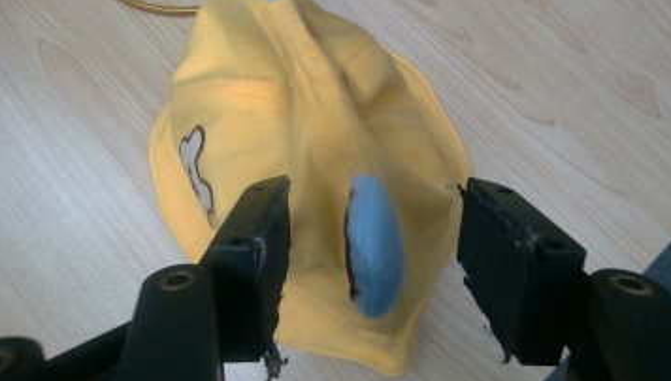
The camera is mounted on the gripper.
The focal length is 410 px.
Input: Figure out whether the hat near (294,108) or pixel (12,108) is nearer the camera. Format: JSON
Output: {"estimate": "hat near (294,108)"}
